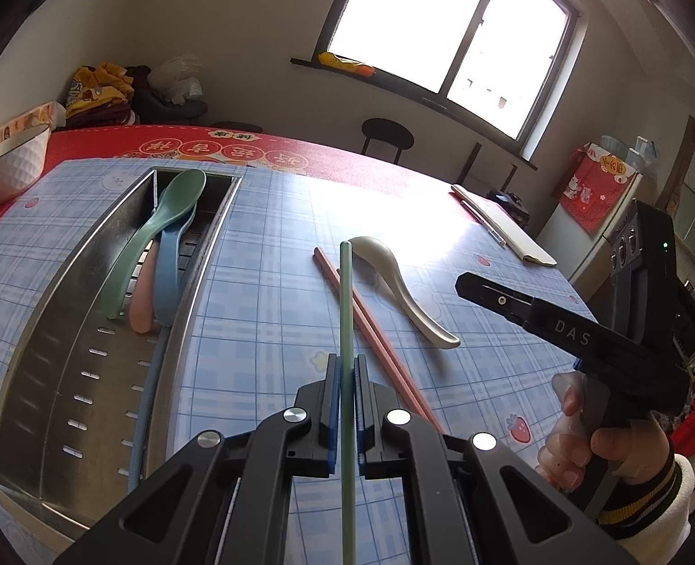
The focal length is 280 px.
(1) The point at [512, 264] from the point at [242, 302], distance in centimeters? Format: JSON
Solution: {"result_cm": 41.4}
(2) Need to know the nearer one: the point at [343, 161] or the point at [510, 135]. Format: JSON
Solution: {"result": "point at [343, 161]"}
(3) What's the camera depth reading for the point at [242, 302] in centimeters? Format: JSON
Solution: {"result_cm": 18.1}
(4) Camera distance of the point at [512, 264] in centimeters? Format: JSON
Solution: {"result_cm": 40.5}
